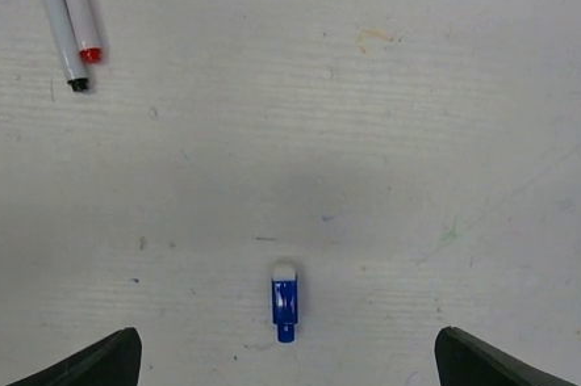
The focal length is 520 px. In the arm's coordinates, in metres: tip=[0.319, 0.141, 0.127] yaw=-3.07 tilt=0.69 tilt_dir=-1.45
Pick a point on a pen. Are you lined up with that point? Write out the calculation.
Pen: at (75, 68)
Spot straight below the gripper: (298, 247)
Error right in the picture ~ -0.105 m
Error up in the picture ~ 0.086 m
Picture right, in the arm's axes = (cos(yaw), sin(yaw)) = (cos(-3.07), sin(-3.07)) = (-0.997, -0.072)
Picture up, in the arm's axes = (-sin(yaw), cos(yaw)) = (0.072, -0.997)
Move = error right * picture right + error up * picture up = -0.105 * (-0.997, -0.072) + 0.086 * (0.072, -0.997) = (0.111, -0.078) m
Target = tip + move = (0.319, 0.141) + (0.111, -0.078) = (0.430, 0.063) m
Length of the move = sqrt(0.111**2 + (-0.078)**2) = 0.136 m
Lined up (within 0.02 m)? 0.136 >= 0.02, so no
